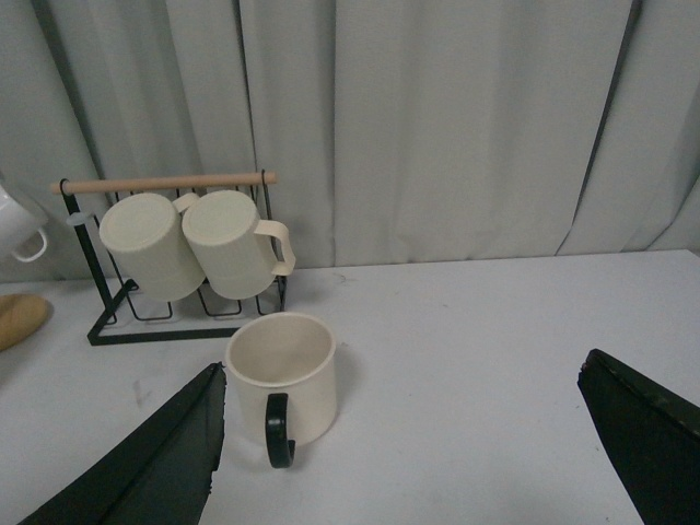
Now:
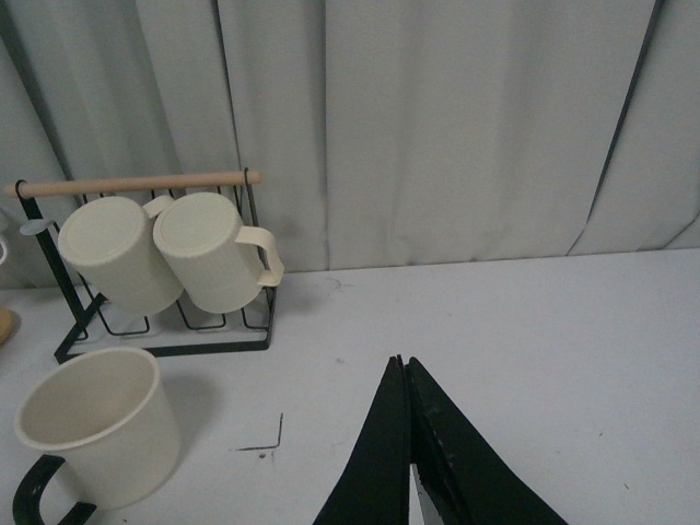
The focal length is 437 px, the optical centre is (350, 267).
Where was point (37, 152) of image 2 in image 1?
[76, 155]
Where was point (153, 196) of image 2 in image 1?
[179, 194]
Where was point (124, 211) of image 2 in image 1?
[156, 205]
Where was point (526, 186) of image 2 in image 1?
[516, 189]
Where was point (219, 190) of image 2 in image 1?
[238, 190]
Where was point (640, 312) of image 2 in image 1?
[620, 305]
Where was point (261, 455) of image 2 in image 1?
hidden
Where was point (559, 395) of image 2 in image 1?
[542, 375]
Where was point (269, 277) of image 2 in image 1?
[282, 267]
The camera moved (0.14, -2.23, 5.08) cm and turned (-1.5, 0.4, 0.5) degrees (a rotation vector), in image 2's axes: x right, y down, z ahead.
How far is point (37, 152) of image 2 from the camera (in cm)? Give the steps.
Match in image 1: (76, 155)
Lens distortion: small
With the camera's turn undone = (76, 155) rotated by (1.5, -0.4, -0.5) degrees = (69, 145)
Parallax in x = 69 - 37 = 32 px
Pixels from centre = 69 - 350 = -281 px
Depth = (focal length * move right - pixels from centre * move ahead) / parallax = (437 * 0.14 - (-281) * 5.08) / 32 = (61.18 - (-1427.48)) / 32 = 1488.66 / 32 = 46.5 cm
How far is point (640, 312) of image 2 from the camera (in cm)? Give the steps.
Match in image 1: (620, 305)
Lens distortion: small
With the camera's turn undone = (620, 305) rotated by (1.5, -0.4, -0.5) degrees = (616, 291)
Parallax in x = 616 - 640 = -24 px
Pixels from centre = 616 - 350 = 266 px
Depth = (focal length * move right - pixels from centre * move ahead) / parallax = (437 * 0.14 - 266 * 5.08) / (-24) = (61.18 - 1351.28) / (-24) = -1290.1 / (-24) = 53.8 cm
